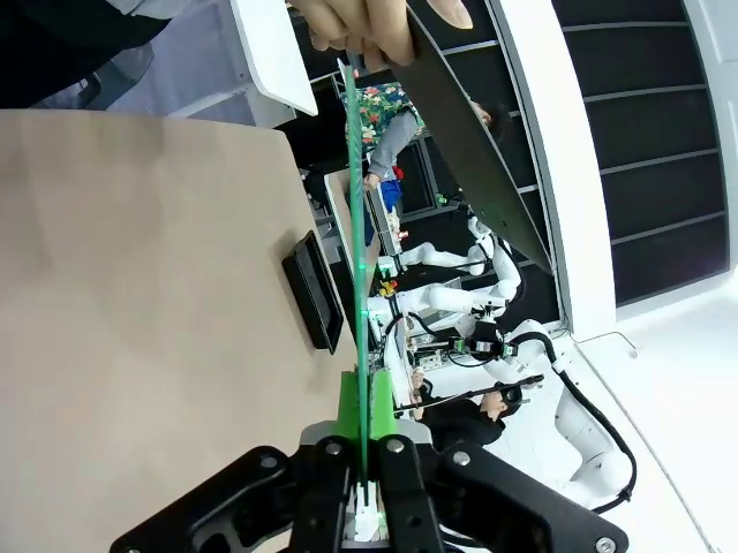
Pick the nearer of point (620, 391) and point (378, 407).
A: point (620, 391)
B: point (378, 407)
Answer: B: point (378, 407)
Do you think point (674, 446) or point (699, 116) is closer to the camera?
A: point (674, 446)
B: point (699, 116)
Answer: A: point (674, 446)
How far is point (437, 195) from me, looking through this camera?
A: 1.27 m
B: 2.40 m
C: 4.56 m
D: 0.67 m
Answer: C: 4.56 m
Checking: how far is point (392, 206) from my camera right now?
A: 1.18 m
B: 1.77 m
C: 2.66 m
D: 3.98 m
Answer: D: 3.98 m
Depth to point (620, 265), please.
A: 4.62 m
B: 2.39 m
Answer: A: 4.62 m
